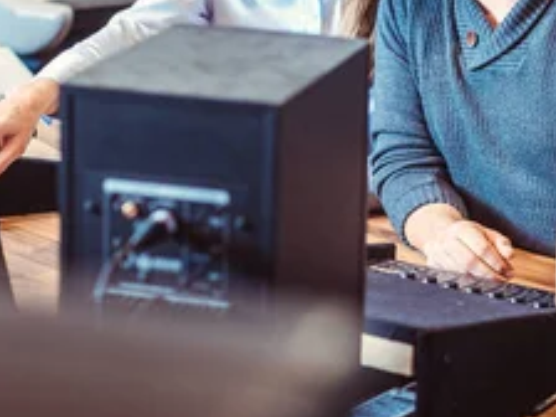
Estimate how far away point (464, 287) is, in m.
1.750
